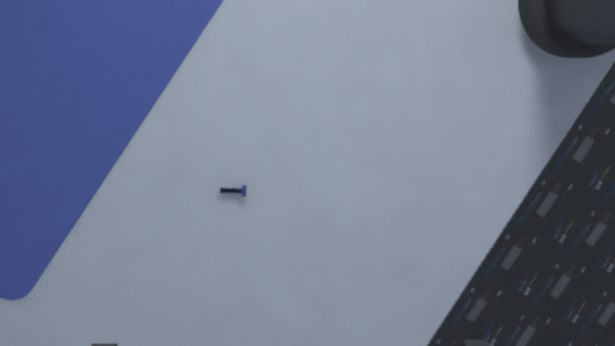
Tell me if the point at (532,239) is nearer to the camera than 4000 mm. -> Yep
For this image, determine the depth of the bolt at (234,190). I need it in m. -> About 0.445 m
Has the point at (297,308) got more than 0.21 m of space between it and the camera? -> Yep
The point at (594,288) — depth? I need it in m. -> About 1.565 m
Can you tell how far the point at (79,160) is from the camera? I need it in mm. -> About 433 mm
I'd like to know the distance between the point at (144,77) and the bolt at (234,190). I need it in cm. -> About 10.5 cm
